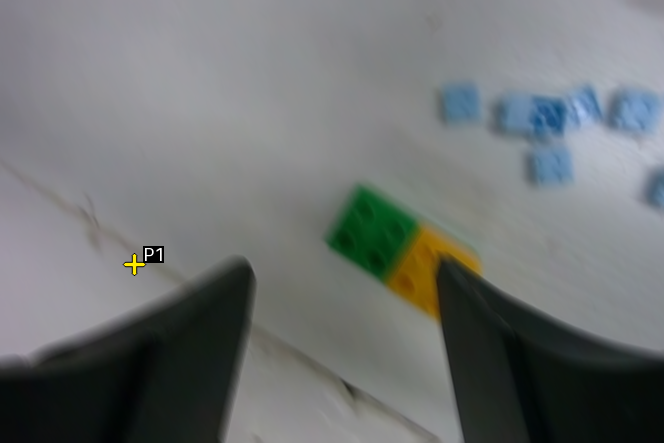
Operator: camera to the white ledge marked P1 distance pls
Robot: 24.9 centimetres
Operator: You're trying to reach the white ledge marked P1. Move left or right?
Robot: left
